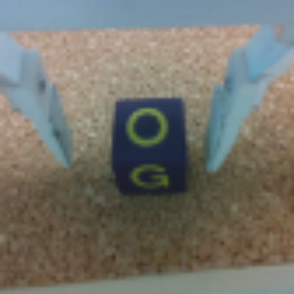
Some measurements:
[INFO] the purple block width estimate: 3.2 cm.
